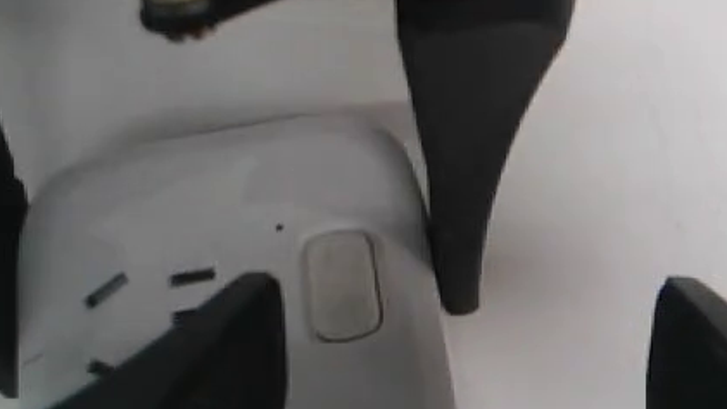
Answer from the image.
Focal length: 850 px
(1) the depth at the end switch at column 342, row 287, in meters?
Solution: Approx. 0.150 meters
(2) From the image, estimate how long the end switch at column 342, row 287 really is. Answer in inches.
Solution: Approx. 0.8 inches
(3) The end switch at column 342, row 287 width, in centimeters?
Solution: Approx. 1.3 centimeters
